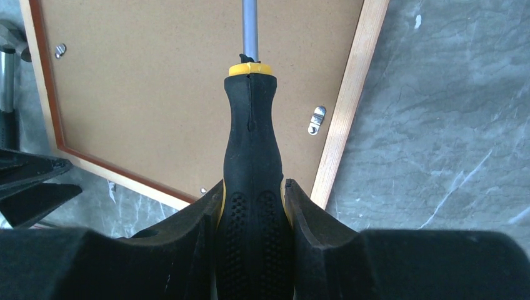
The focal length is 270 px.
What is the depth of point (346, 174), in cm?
22.4
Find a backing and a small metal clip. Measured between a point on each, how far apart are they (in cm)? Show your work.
Backing: pixel (156, 81), depth ≈ 24.9 cm
Small metal clip: pixel (318, 119), depth ≈ 20.9 cm
Gap across the image ≈ 14.7 cm
Depth gap = 24.9 − 20.9 = 4.0 cm
Distance = √(gap across the image² + depth gap²) = √(14.7² + 4.0²) = 15.2 cm
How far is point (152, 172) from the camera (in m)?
0.292
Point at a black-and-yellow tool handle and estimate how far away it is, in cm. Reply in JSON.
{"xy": [253, 156], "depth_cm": 10.0}
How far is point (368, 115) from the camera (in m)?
0.202
